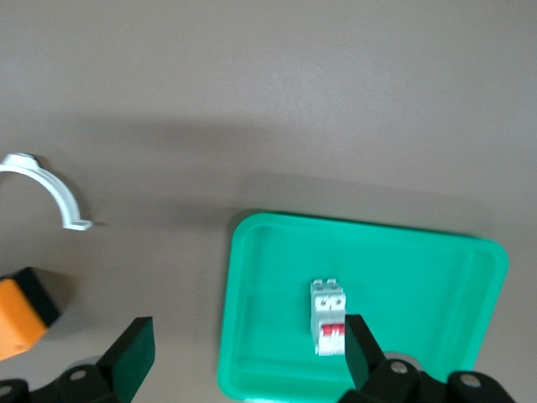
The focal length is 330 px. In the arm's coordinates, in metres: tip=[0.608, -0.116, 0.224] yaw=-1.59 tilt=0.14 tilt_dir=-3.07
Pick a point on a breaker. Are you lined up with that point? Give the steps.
Breaker: pixel (329, 312)
Where the gripper would land: (256, 204)
Gap right in the picture ≈ 0.080 m
Gap up in the picture ≈ -0.115 m
Picture right, in the arm's axes = (cos(yaw), sin(yaw)) = (cos(-1.59), sin(-1.59)) = (-0.019, -1.000)
Picture up, in the arm's axes = (-sin(yaw), cos(yaw)) = (1.000, -0.019)
Move = gap right × picture right + gap up × picture up = 0.080 × (-0.019, -1.000) + (-0.115) × (1.000, -0.019) = (-0.117, -0.078) m
New position = tip + move = (0.608, -0.116) + (-0.117, -0.078) = (0.491, -0.194) m
Length of the move = √((-0.117)² + (-0.078)²) = 0.141 m
Lined up (within 0.02 m)? 0.141 ≥ 0.02, so no
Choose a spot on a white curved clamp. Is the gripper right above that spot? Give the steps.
White curved clamp: pixel (19, 163)
Where the gripper would land: (256, 204)
Gap right in the picture ≈ -0.260 m
Gap up in the picture ≈ 0.057 m
Picture right, in the arm's axes = (cos(yaw), sin(yaw)) = (cos(-1.59), sin(-1.59)) = (-0.019, -1.000)
Picture up, in the arm's axes = (-sin(yaw), cos(yaw)) = (1.000, -0.019)
Move = gap right × picture right + gap up × picture up = -0.260 × (-0.019, -1.000) + 0.057 × (1.000, -0.019) = (0.062, 0.259) m
New position = tip + move = (0.608, -0.116) + (0.062, 0.259) = (0.670, 0.143) m
Length of the move = √(0.062² + 0.259²) = 0.266 m
Lined up (within 0.02 m)? 0.266 ≥ 0.02, so no
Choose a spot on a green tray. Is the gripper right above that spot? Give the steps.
Green tray: pixel (424, 289)
Where the gripper would land: (256, 204)
Gap right in the picture ≈ 0.215 m
Gap up in the picture ≈ -0.118 m
Picture right, in the arm's axes = (cos(yaw), sin(yaw)) = (cos(-1.59), sin(-1.59)) = (-0.019, -1.000)
Picture up, in the arm's axes = (-sin(yaw), cos(yaw)) = (1.000, -0.019)
Move = gap right × picture right + gap up × picture up = 0.215 × (-0.019, -1.000) + (-0.118) × (1.000, -0.019) = (-0.122, -0.213) m
New position = tip + move = (0.608, -0.116) + (-0.122, -0.213) = (0.486, -0.329) m
Length of the move = √((-0.122)² + (-0.213)²) = 0.245 m
Lined up (within 0.02 m)? 0.245 ≥ 0.02, so no
